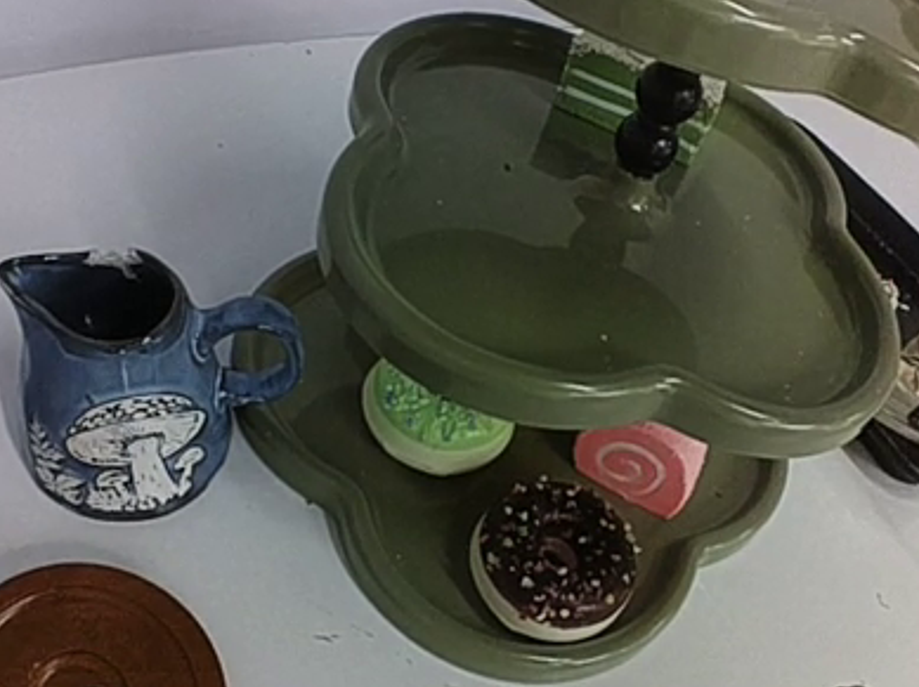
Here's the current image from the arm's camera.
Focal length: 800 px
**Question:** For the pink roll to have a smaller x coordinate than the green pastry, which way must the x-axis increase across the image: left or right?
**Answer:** Left

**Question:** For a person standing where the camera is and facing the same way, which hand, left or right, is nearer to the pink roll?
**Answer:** Right

